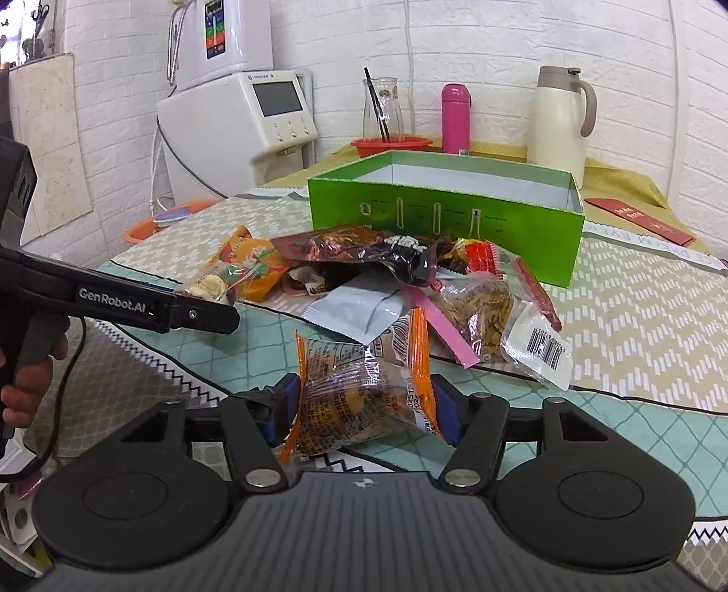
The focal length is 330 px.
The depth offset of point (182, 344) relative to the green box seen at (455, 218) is -5.7cm.
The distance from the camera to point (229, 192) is 82.6cm.
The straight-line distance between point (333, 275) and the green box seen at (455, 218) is 11.8cm.
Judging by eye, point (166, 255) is 37.8cm from the camera.
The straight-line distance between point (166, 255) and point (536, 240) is 41.5cm.
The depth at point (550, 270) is 25.9cm.
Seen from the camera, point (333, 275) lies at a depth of 25.9cm.
